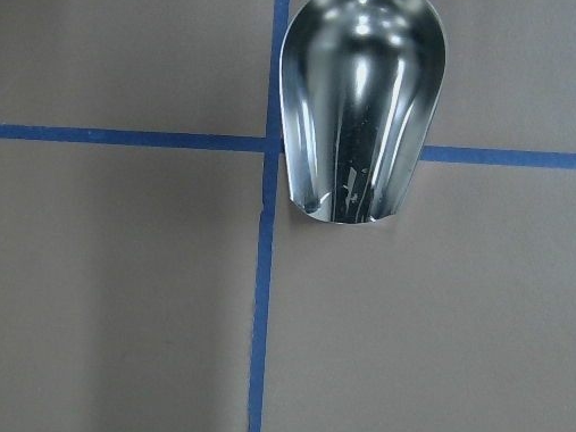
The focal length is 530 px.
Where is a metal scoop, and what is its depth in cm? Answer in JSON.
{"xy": [365, 113], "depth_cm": 32.1}
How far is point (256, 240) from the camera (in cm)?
35.6
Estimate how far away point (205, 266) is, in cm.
35.9
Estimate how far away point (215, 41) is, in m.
0.356
